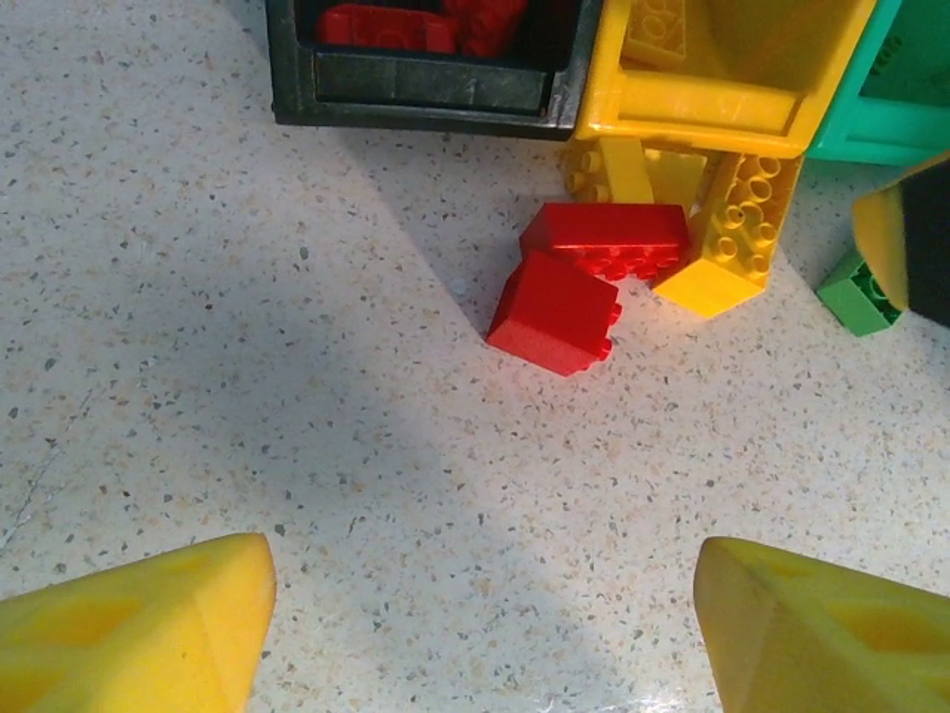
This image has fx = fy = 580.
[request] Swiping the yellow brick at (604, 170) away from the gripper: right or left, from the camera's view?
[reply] right
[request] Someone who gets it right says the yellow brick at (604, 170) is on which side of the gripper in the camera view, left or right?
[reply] right
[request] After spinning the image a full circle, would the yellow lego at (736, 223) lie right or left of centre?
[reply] right
